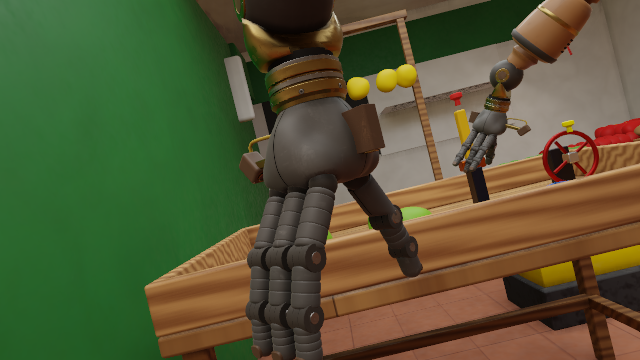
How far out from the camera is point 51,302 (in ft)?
3.07

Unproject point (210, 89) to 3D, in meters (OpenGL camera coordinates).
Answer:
(-0.900, 0.743, -3.043)

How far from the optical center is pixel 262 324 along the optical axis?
244 mm

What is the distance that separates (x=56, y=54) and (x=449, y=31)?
502.0 centimetres

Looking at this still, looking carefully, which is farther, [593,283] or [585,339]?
[585,339]

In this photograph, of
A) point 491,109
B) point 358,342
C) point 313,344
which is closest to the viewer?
point 313,344

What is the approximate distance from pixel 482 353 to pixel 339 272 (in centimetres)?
159.5

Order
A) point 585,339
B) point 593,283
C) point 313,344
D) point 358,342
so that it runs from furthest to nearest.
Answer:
point 358,342, point 585,339, point 593,283, point 313,344

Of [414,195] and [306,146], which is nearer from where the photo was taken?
[306,146]

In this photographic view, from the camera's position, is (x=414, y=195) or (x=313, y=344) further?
(x=414, y=195)

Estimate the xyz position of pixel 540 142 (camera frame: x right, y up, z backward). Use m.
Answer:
(3.057, 0.520, -5.135)

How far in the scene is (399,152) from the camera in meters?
5.17

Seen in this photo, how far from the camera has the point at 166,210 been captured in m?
1.70

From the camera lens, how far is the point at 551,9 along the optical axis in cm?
80.0

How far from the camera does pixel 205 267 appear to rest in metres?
1.12

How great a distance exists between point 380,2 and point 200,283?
15.429 feet

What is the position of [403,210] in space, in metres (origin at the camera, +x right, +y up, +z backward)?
(0.227, -0.083, -1.007)

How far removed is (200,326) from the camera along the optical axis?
820 millimetres

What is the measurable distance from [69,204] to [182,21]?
2.07 meters

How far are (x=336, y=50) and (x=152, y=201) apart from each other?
4.975ft

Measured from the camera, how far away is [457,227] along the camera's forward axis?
0.81 m

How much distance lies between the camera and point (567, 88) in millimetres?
5125

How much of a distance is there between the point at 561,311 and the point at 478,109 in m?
3.98
